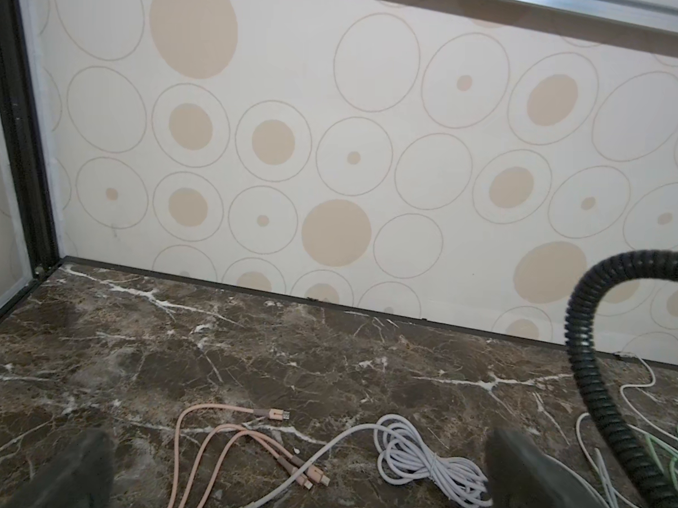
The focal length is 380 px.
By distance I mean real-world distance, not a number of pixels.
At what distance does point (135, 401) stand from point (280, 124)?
0.351 meters

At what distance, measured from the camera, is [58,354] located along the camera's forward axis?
0.395 m

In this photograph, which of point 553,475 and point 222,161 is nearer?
point 553,475

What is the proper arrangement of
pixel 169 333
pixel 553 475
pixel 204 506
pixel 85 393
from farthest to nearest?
pixel 169 333, pixel 85 393, pixel 204 506, pixel 553 475

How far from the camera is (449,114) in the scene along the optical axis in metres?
0.499

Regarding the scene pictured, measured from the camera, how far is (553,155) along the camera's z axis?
0.534 metres

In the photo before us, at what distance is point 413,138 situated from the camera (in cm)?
51.2

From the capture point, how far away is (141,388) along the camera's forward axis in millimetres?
392

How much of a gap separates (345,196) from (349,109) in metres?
0.114

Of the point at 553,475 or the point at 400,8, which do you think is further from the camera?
the point at 400,8

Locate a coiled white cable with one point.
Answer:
(422, 455)

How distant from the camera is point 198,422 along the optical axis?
1.246 ft

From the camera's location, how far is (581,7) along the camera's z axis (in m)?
0.415

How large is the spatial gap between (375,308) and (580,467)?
0.306 meters

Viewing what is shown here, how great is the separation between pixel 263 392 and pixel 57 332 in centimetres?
25.4

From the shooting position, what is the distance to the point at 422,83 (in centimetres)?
47.7

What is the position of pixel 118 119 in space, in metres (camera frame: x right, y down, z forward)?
(-0.297, -0.169, 0.470)

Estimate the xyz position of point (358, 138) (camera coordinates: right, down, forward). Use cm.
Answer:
(2.4, -14.6, 50.7)
